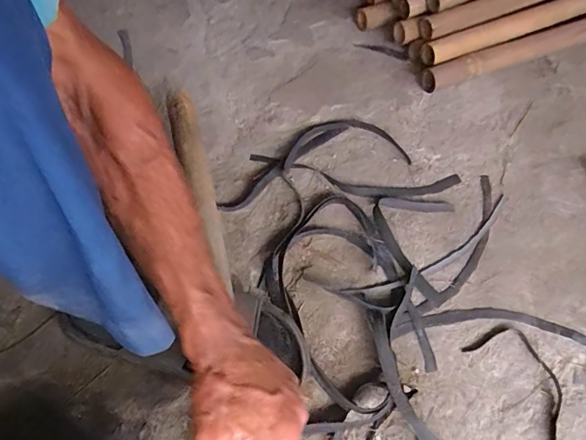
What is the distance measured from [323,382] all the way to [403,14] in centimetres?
65.6

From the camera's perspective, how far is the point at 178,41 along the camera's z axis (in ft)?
2.75

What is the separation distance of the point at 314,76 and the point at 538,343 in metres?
0.54

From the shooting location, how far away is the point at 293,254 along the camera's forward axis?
1.903 ft

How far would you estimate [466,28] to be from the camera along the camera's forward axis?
765mm

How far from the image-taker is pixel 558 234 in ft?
2.01

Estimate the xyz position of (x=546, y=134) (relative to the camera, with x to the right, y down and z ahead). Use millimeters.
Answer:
(394, -132, 699)

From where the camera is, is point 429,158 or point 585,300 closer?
point 585,300

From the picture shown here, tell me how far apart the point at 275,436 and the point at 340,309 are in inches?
9.14

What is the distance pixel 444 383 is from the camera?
49.6 centimetres

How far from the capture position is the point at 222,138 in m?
0.71

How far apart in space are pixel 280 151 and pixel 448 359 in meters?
0.38

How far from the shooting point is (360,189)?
2.087 feet

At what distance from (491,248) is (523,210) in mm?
84

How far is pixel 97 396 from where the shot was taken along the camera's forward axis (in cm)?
47.2

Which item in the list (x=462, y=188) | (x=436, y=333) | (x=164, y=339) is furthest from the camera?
(x=462, y=188)

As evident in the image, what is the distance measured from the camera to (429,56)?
742 millimetres

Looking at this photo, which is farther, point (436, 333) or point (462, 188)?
point (462, 188)

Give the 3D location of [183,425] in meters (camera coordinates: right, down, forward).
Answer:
(-0.118, 0.220, 0.454)

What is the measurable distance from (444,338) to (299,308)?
0.587 feet

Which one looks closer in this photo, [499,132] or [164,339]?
[164,339]

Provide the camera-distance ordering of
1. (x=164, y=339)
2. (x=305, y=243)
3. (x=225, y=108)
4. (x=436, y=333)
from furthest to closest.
(x=225, y=108) → (x=305, y=243) → (x=436, y=333) → (x=164, y=339)

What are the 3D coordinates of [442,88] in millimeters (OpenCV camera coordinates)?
(248, -217, 752)
